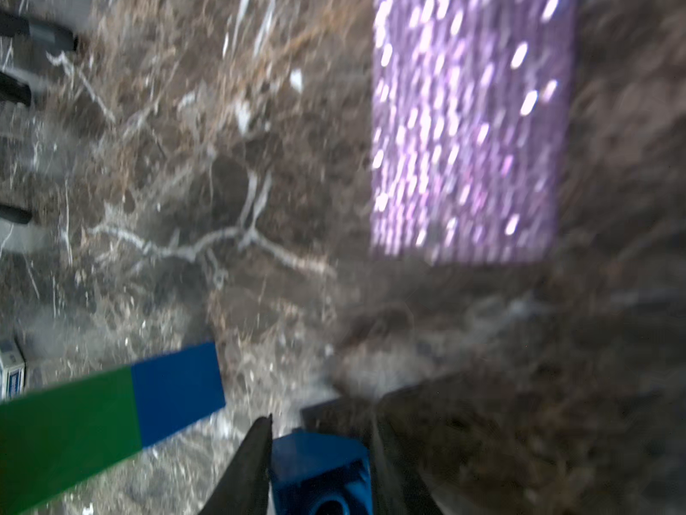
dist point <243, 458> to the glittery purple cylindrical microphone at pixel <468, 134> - 3.9 inches
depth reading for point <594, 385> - 2.8 inches
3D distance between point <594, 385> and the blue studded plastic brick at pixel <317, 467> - 2.9 inches
